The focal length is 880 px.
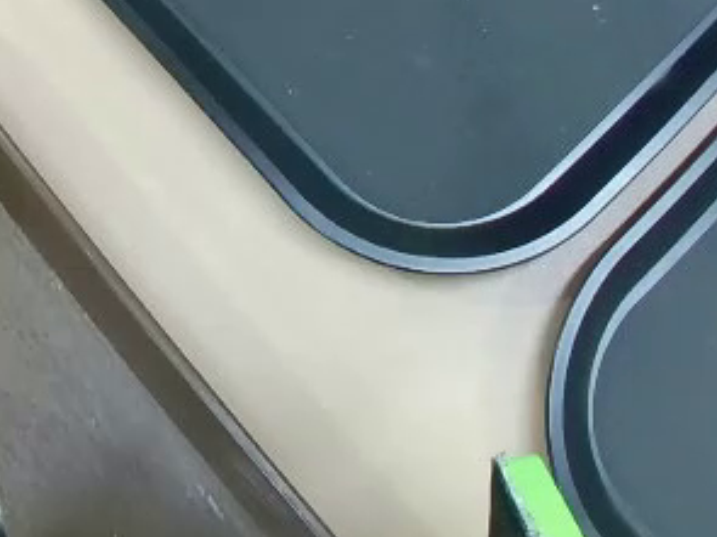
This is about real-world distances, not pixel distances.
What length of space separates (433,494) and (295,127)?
4.39 inches

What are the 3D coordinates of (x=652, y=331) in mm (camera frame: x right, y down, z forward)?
(86, 19, 247)

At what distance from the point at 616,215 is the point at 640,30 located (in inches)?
2.26

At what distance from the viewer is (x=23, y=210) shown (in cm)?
24.4

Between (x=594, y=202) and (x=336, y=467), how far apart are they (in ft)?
0.342

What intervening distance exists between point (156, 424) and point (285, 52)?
0.114m

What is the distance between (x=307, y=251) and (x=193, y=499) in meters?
0.077

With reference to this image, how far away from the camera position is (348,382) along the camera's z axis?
0.806ft

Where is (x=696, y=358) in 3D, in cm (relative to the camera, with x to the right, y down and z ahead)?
(10.0, 2.7, 24.6)

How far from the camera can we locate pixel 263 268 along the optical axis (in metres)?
0.248

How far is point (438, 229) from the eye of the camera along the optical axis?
0.814 ft

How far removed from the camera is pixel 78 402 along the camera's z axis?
0.240m

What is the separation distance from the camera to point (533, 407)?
9.65 inches

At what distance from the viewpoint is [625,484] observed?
24.3 centimetres

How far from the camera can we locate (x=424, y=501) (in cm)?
24.3

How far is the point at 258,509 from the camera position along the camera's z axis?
0.776 ft

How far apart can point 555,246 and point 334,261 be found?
2.49 inches

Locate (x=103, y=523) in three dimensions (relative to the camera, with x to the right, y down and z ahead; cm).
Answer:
(-7.1, 7.4, 23.7)
